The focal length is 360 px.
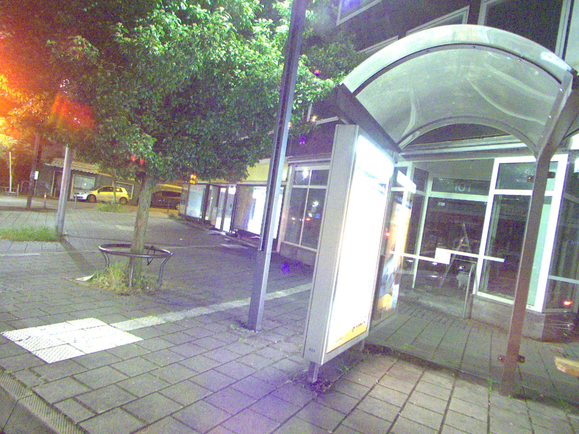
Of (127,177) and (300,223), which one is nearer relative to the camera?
(127,177)

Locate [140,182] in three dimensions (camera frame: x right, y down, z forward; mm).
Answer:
(-2718, -612, 6487)

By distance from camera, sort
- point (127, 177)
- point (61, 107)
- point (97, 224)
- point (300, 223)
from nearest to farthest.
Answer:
point (61, 107)
point (127, 177)
point (300, 223)
point (97, 224)

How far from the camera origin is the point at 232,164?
6299 millimetres

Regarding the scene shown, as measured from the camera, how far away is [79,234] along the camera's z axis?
442 inches

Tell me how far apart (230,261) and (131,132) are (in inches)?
226

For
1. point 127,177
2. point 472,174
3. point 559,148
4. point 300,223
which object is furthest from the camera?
point 300,223

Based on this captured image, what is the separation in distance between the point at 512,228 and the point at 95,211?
72.3 ft

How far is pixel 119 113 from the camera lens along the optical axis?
14.5 ft

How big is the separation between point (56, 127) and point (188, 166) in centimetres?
199

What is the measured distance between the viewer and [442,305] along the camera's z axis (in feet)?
23.9

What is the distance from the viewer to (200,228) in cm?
1875

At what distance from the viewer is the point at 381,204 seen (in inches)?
155

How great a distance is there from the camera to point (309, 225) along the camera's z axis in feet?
43.3

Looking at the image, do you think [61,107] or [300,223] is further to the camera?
[300,223]

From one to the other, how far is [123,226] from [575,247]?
14.8 metres

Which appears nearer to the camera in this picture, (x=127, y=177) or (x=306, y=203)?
(x=127, y=177)

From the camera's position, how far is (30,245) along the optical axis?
8547 mm

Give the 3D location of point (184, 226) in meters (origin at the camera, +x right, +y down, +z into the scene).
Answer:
(-5.53, 0.51, 18.62)

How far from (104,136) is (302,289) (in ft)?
15.3

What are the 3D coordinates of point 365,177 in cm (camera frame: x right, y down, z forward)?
(69, -35, 329)

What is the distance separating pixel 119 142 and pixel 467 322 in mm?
6446

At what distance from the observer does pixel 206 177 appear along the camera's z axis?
619cm
